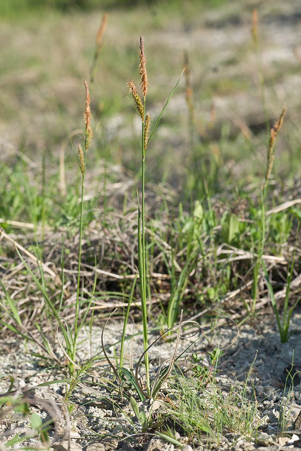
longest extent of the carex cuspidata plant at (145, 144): 11.8 inches
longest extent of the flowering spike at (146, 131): 1.2 inches
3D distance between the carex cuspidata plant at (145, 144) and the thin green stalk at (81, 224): 4.1 inches
